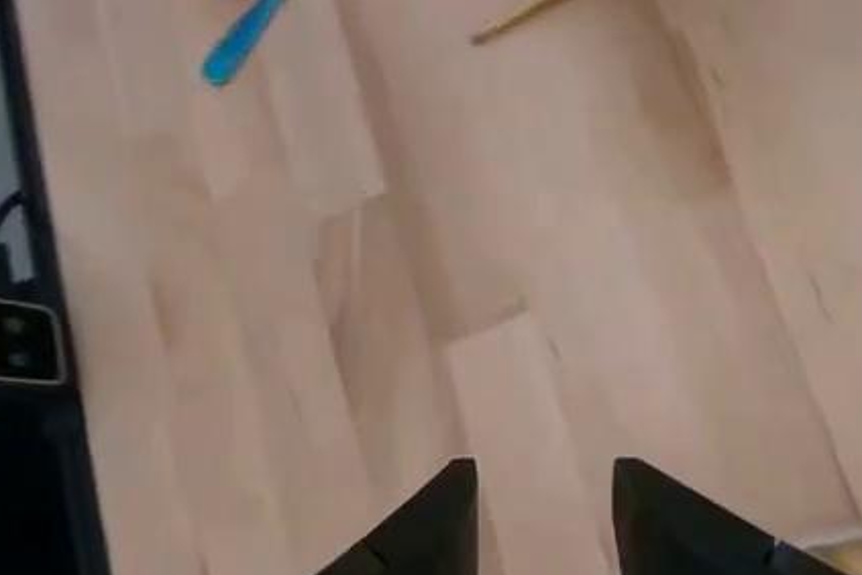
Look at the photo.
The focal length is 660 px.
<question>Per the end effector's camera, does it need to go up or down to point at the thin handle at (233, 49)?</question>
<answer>up</answer>
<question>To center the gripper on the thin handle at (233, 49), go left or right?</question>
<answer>left</answer>
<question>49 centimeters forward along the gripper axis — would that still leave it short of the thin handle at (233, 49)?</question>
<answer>nope</answer>
